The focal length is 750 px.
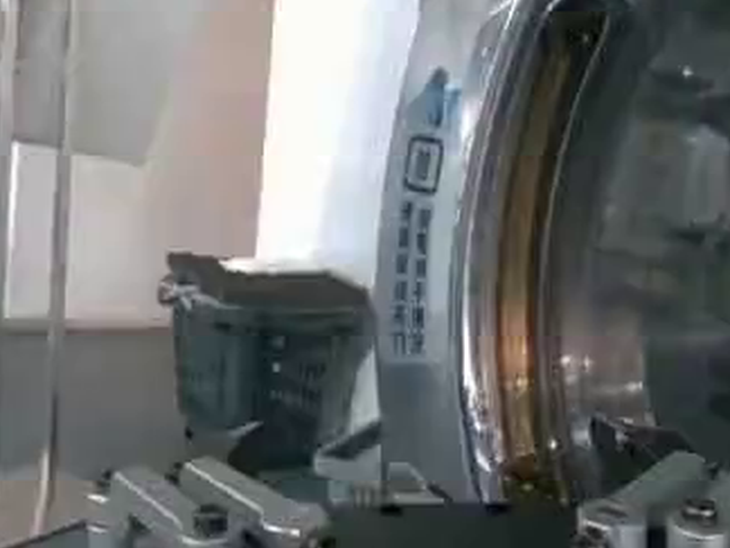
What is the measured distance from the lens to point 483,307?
0.947 ft

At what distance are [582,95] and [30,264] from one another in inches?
108.35

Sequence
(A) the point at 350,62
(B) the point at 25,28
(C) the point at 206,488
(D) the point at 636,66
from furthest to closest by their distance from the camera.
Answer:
1. (A) the point at 350,62
2. (B) the point at 25,28
3. (D) the point at 636,66
4. (C) the point at 206,488

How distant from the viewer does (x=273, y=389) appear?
1.481 m

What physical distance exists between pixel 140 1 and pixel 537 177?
132.9 centimetres

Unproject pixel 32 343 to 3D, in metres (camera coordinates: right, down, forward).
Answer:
(-1.075, 0.226, 2.466)

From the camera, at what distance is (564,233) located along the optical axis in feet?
0.976

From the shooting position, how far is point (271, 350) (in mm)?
1471

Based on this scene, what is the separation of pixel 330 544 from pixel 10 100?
125.6cm

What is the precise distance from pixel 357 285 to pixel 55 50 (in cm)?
75.4

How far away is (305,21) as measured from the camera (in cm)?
193.5

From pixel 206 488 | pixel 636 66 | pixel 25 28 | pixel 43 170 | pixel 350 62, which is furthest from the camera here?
pixel 43 170

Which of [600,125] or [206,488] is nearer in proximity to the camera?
[206,488]

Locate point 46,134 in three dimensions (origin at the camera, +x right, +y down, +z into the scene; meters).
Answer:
(-0.564, -0.247, 1.340)

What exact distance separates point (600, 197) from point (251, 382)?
1222 millimetres

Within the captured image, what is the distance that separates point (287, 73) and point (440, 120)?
1.787 metres

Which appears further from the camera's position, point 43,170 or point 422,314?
point 43,170

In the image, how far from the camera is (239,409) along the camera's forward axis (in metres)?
1.444

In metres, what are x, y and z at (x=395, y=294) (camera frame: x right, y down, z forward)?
(0.013, 0.008, 0.308)

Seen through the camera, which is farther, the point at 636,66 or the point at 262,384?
the point at 262,384

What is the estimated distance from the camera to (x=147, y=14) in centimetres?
144.9

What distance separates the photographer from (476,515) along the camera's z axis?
0.150 metres

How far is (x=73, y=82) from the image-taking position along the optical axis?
1.341 metres
